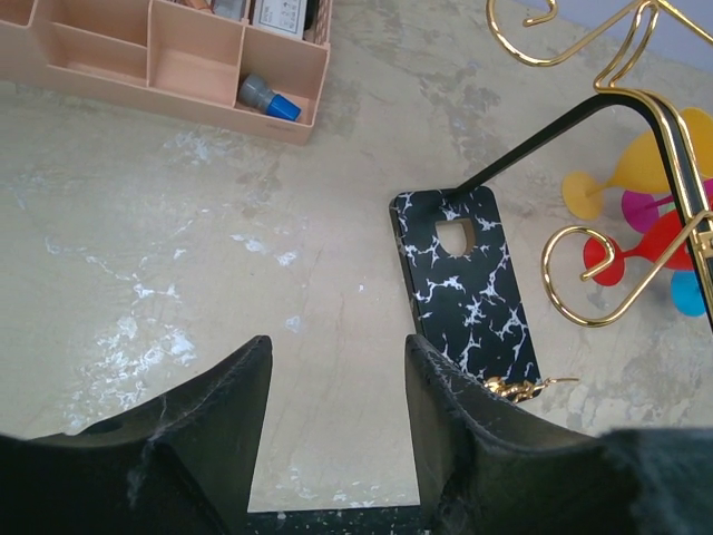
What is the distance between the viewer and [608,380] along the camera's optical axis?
0.570 m

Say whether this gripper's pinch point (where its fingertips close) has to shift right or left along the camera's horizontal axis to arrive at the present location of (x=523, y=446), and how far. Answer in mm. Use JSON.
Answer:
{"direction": "right", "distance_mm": 31}

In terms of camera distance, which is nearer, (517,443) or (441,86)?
(517,443)

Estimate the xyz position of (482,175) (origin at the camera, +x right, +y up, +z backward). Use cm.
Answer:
(12.4, 9.8, -44.5)

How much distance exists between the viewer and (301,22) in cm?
48.0

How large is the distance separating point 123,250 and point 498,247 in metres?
0.413

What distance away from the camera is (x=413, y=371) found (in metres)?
0.121

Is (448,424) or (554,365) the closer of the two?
(448,424)

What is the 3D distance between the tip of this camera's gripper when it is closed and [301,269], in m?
0.323

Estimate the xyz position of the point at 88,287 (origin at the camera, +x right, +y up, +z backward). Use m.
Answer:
(-0.253, -0.015, -0.396)

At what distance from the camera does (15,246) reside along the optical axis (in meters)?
0.384

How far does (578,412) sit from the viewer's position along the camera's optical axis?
0.545 m

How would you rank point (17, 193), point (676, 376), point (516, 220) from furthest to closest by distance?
1. point (676, 376)
2. point (516, 220)
3. point (17, 193)

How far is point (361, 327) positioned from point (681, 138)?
0.321 m

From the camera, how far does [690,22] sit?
0.943ft

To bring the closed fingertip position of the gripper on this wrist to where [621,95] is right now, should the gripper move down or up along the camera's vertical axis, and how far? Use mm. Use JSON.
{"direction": "up", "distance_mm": 145}

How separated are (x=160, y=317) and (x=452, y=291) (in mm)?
309

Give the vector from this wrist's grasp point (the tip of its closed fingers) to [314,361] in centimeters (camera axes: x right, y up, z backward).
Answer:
(-4.1, -6.9, -30.2)

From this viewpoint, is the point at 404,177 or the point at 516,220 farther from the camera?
the point at 516,220

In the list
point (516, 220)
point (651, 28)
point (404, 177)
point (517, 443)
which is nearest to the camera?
point (517, 443)

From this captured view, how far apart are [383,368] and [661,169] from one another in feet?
1.248

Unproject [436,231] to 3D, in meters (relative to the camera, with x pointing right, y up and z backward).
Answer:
(0.086, 0.047, -0.507)

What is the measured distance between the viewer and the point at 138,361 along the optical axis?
398 millimetres

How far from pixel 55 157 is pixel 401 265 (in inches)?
14.39

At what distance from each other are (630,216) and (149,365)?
2.182 feet

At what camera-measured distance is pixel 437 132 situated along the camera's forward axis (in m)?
0.560

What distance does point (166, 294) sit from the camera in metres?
0.416
